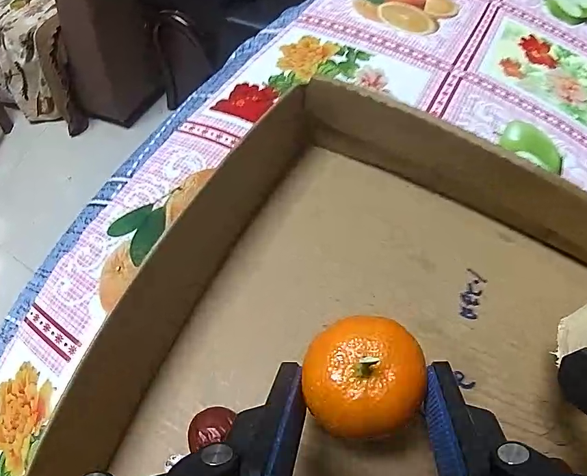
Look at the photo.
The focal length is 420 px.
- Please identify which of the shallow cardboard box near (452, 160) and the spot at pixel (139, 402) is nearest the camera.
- the spot at pixel (139, 402)
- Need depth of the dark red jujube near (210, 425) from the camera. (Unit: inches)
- 4.8 inches
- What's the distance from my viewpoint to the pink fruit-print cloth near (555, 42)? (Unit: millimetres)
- 267 millimetres
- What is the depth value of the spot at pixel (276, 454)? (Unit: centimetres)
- 8.2 centimetres
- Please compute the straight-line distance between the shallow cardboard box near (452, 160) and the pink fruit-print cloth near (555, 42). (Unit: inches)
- 8.3 inches
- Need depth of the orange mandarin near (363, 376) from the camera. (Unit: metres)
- 0.101 metres
